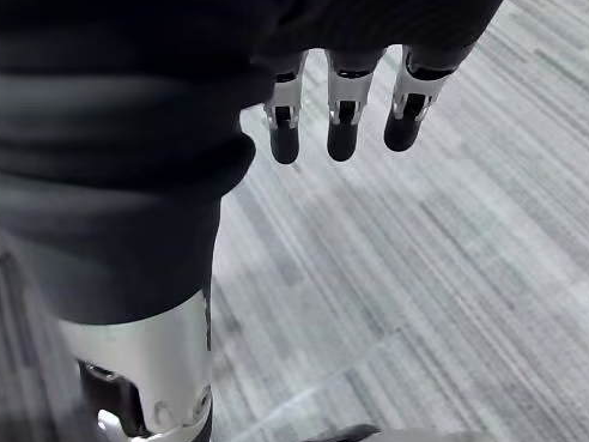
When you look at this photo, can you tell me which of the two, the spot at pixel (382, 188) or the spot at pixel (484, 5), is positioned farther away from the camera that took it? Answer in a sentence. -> The spot at pixel (382, 188) is the farther one.
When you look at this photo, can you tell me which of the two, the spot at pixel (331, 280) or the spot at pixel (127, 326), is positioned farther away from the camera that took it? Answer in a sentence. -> The spot at pixel (331, 280) is the farther one.
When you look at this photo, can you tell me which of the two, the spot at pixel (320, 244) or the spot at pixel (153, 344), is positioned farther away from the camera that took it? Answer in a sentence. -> The spot at pixel (320, 244) is the farther one.
